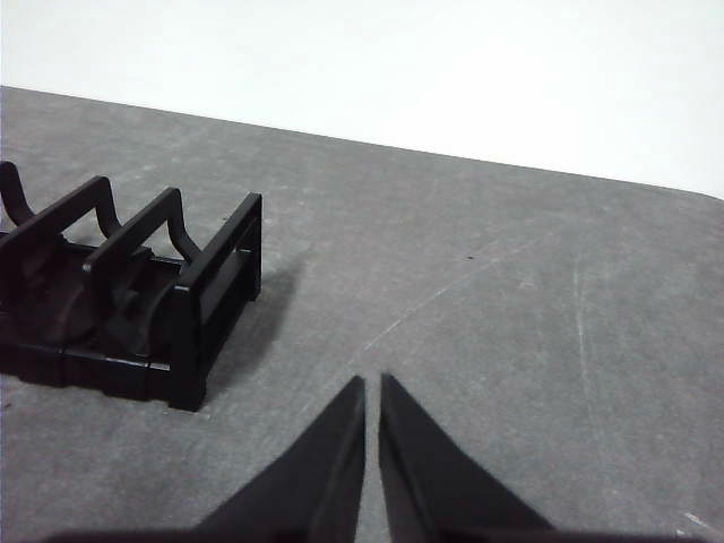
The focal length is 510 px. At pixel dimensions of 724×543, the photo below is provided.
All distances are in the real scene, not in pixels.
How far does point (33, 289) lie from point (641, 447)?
1.243 feet

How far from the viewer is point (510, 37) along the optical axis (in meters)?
0.638

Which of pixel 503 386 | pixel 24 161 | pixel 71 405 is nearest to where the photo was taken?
pixel 71 405

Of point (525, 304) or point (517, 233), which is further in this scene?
point (517, 233)

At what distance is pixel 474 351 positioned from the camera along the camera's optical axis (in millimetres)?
348

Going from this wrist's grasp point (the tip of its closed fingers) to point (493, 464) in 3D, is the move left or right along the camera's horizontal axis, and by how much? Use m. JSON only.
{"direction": "right", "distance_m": 0.063}

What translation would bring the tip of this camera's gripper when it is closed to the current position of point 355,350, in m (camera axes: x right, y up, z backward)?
(-0.011, -0.023, -0.209)

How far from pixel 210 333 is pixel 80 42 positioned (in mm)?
611

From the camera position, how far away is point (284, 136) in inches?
27.43

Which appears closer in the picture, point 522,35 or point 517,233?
point 517,233

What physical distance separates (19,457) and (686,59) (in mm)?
761

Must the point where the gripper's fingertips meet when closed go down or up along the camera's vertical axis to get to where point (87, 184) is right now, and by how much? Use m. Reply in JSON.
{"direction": "up", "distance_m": 0.082}

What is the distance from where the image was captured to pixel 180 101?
716 mm

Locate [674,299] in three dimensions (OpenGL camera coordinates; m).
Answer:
(0.262, -0.025, -0.443)

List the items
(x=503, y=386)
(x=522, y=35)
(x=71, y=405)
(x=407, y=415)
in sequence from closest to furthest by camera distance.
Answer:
(x=407, y=415) < (x=71, y=405) < (x=503, y=386) < (x=522, y=35)

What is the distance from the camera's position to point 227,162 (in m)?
0.586

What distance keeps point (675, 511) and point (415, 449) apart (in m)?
0.243

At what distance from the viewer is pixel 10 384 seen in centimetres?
27.3

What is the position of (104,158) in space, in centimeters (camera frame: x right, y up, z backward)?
(-28.4, 11.8, -54.7)

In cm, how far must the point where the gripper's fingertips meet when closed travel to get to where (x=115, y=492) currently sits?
17.1

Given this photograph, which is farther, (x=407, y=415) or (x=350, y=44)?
(x=350, y=44)

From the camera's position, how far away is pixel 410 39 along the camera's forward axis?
65.0cm

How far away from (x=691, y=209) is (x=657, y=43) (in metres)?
0.210

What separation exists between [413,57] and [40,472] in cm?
60.0

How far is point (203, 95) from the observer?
0.710 metres

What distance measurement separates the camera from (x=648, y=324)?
1.329 feet

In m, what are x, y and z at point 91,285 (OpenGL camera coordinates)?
(-0.134, -0.008, -0.245)
